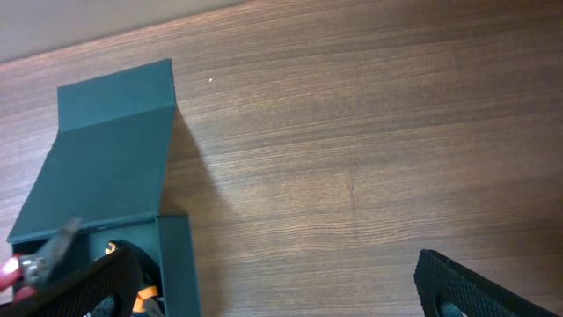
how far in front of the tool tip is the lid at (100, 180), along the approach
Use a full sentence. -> Moving straight along its axis, the tool tip reaches the level of the lid at (100, 180) after 10.0in.
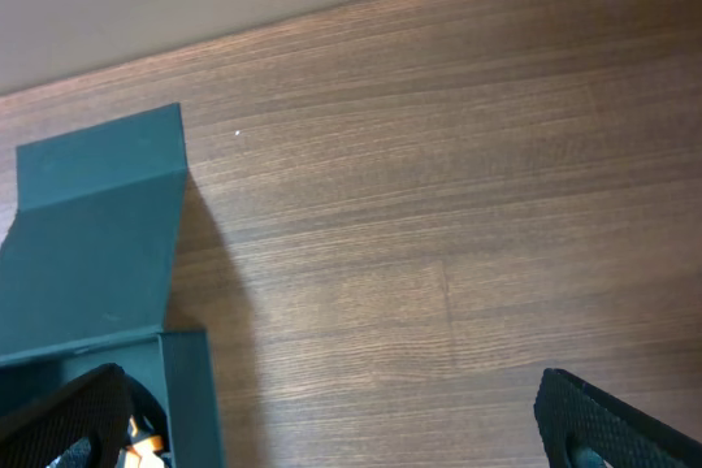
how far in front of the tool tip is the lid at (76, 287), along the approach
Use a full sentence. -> Moving straight along its axis, the tool tip reaches the level of the lid at (76, 287) after 9.7in.
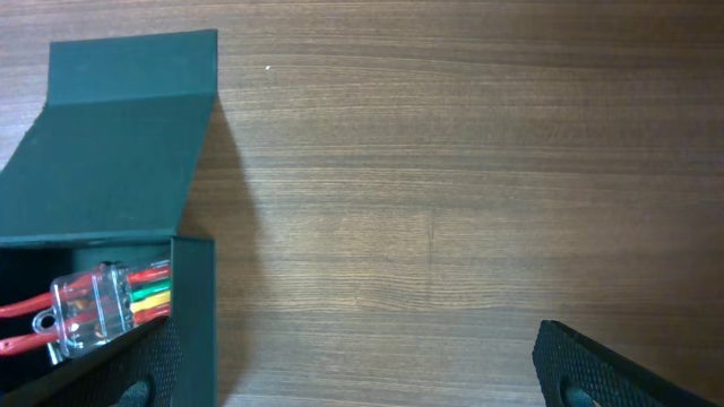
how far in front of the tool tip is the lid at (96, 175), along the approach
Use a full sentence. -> Moving straight along its axis, the tool tip reaches the level of the lid at (96, 175) after 10.2in.
